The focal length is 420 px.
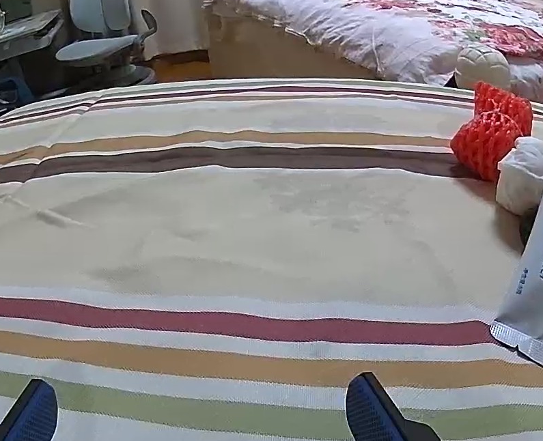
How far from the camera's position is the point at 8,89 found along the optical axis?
1575 mm

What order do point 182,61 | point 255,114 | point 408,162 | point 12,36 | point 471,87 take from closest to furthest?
point 408,162 < point 255,114 < point 471,87 < point 12,36 < point 182,61

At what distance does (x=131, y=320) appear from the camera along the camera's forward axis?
168 mm

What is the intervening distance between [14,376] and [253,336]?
0.10 meters

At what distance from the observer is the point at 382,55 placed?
2.198ft

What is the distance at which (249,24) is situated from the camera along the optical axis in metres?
1.38

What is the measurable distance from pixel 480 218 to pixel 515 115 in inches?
3.11

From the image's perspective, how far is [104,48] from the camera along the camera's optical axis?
1.92 m

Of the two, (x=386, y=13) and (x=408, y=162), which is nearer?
(x=408, y=162)

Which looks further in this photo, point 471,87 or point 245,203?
point 471,87

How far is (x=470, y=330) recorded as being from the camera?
161 mm

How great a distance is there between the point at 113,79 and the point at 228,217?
232.1 cm

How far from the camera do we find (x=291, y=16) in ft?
3.32

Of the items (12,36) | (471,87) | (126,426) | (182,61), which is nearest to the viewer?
(126,426)

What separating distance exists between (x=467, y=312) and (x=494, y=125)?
13.0 centimetres

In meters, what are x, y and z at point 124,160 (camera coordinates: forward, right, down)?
(0.286, -0.103, -0.045)

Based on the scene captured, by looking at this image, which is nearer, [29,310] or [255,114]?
[29,310]

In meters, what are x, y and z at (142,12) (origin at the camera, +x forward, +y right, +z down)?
(2.067, -0.664, -1.187)

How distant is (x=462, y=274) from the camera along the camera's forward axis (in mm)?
188

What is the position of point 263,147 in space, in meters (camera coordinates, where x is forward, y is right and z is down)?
(0.292, -0.005, -0.051)

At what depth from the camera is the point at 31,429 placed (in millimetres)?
81

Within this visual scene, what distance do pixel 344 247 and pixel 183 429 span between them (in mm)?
116

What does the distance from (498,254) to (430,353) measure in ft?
0.27
